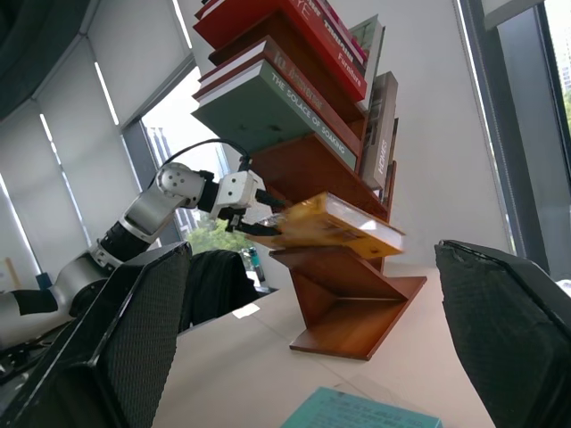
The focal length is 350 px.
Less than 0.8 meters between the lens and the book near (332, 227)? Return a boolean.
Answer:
true
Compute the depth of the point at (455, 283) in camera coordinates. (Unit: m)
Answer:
0.090
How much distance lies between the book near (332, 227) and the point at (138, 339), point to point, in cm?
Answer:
44.1
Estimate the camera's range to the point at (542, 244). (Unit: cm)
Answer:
73.9
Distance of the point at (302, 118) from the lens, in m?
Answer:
0.493
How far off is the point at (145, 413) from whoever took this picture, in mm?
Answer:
69
